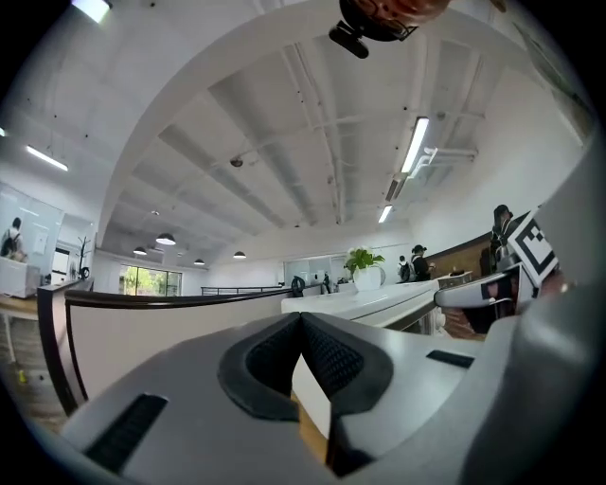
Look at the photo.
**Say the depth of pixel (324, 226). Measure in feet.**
19.4 feet

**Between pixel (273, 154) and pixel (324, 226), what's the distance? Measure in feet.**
12.2 feet

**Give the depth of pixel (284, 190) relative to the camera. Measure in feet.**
12.2 feet

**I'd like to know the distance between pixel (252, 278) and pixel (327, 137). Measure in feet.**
18.2 feet

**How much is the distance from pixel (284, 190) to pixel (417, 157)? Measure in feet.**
10.2 feet

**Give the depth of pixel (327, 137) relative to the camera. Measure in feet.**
7.1 feet

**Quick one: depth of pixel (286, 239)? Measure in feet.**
20.0 feet

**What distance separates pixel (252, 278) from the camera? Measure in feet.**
19.1 feet

